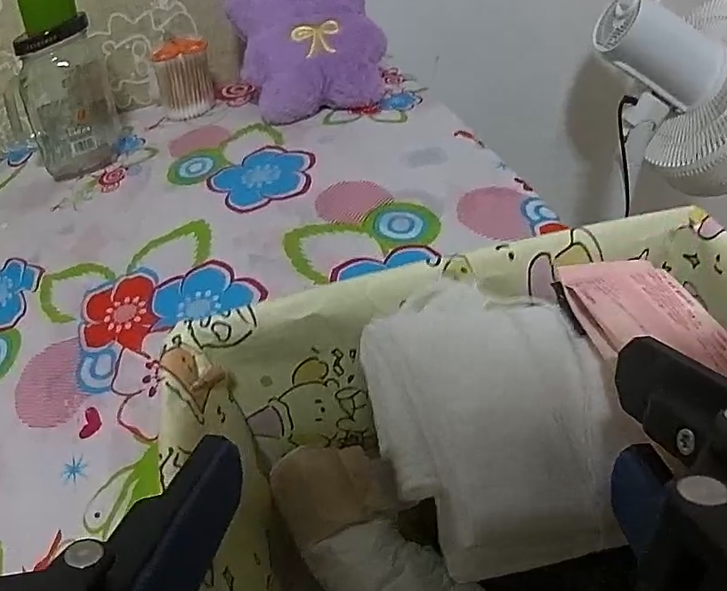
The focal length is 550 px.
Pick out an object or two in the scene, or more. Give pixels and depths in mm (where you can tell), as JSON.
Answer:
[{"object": "white cloth", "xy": [489, 414], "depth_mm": 113}, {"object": "glass jar", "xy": [62, 102]}, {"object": "yellow bin", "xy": [329, 298], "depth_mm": 159}, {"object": "small cotton-swab tub", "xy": [184, 80], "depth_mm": 490}, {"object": "flowered table", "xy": [62, 254], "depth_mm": 364}, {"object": "flowered tablecloth", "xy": [0, 334], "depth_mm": 307}]

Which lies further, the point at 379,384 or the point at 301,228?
the point at 301,228

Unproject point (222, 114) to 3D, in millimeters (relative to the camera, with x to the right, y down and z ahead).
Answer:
(-142, -177, 510)

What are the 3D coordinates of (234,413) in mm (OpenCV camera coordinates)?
(-41, 37, 168)

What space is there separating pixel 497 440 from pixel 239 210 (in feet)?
1.005

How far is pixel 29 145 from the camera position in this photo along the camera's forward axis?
53.5 centimetres

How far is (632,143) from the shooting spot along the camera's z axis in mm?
614

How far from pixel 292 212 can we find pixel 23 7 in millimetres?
309

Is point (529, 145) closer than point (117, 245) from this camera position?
No

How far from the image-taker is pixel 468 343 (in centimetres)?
12.9

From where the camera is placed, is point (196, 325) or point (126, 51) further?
point (126, 51)

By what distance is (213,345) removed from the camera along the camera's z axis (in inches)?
6.01

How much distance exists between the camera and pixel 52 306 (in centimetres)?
32.1

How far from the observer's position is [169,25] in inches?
20.44

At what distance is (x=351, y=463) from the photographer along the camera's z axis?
0.173 m

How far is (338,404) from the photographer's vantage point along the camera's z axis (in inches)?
7.10

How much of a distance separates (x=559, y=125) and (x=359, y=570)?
29.71 inches

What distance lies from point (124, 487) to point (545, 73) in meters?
0.710
